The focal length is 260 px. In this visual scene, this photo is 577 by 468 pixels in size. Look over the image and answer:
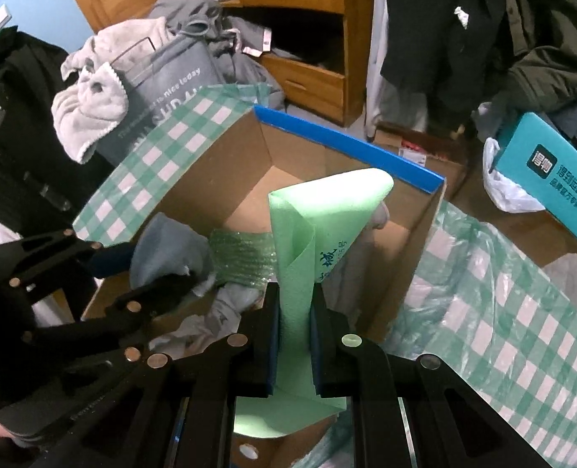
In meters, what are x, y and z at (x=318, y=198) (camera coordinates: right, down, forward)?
(0.014, -0.016, 0.116)

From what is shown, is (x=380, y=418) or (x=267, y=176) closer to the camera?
(x=380, y=418)

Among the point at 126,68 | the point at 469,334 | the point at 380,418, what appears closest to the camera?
the point at 380,418

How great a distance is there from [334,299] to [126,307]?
15.6cm

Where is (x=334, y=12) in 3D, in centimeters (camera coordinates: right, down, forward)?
(11.1, -53.8, 44.6)

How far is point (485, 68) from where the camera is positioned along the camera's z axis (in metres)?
0.291

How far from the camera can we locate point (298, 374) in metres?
0.107

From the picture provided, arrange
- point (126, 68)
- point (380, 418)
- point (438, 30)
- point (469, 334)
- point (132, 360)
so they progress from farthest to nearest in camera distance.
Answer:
point (126, 68), point (438, 30), point (469, 334), point (132, 360), point (380, 418)

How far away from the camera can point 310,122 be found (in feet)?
0.791

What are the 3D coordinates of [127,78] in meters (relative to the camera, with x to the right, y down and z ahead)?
(-0.313, -0.296, 0.358)

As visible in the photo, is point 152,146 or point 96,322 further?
point 152,146

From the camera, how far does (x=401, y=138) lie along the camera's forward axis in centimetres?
65.0

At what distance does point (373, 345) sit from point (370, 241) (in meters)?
0.183

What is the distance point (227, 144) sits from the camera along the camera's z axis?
0.888ft

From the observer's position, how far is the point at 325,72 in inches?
25.84

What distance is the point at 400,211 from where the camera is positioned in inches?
10.56

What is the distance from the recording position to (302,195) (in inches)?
4.63

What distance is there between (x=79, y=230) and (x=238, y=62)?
0.713 metres

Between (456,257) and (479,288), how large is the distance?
48 mm

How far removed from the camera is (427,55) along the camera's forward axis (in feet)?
1.106

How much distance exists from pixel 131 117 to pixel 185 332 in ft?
1.473

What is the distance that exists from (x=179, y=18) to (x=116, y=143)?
456mm

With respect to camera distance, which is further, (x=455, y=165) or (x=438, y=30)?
(x=455, y=165)
